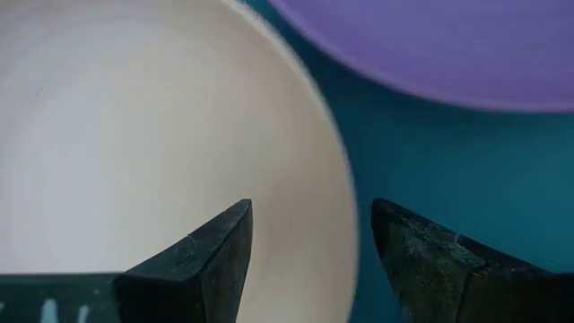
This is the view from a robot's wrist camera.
L/R offset to the plate at x=345, y=223: 0.5 in right
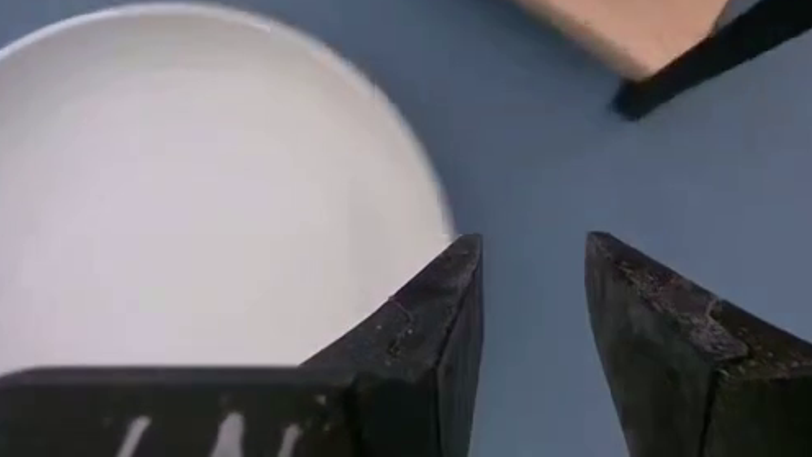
L/R offset to the white plate at x=171, y=197: 5.0 in left
